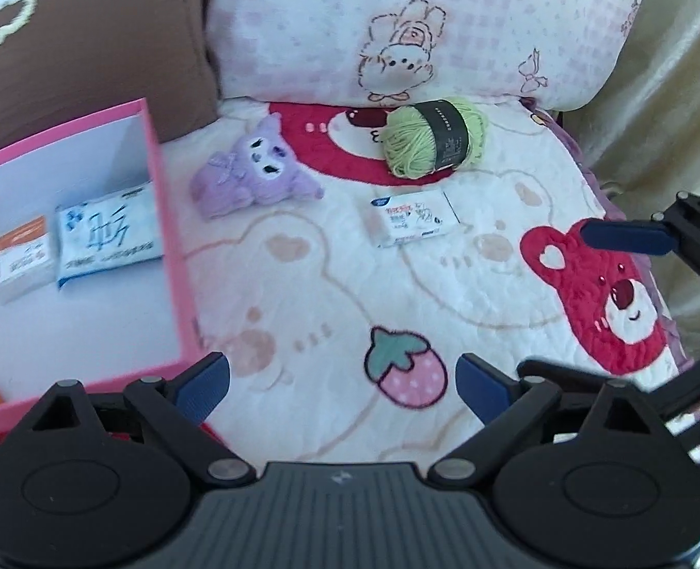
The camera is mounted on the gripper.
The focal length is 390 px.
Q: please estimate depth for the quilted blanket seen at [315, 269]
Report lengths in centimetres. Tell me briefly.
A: It's about 33.8 cm away.
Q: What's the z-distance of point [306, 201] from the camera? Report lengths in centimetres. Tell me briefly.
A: Approximately 35.8 cm.
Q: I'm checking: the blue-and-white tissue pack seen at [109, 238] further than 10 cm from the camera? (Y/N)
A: Y
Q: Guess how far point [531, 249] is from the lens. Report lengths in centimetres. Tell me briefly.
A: Approximately 39.3 cm.
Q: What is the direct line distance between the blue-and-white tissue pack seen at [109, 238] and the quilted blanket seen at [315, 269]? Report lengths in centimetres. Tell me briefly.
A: The distance is about 18.9 cm.
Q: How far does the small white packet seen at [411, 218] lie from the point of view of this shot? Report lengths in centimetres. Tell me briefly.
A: Roughly 35.5 cm from the viewpoint.
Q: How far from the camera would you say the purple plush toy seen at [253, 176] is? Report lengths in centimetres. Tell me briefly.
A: The camera is 32.3 cm from the purple plush toy seen at [253, 176].
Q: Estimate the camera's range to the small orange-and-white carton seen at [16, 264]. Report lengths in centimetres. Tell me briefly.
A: Estimated at 24.4 cm.
